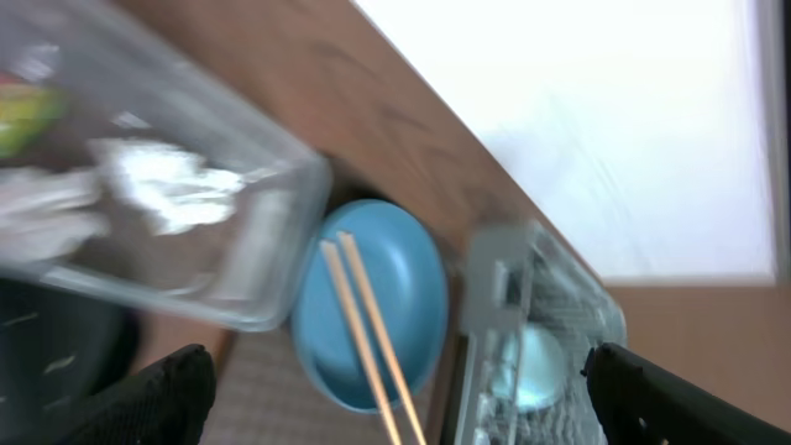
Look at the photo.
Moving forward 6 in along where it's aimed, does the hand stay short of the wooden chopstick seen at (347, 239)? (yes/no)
Yes.
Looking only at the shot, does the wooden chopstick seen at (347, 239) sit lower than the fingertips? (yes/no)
No.
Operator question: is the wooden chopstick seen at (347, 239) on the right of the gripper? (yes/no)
No.
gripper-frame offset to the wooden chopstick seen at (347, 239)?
Left by 2.1 in / down by 5.0 in / forward by 11.7 in.
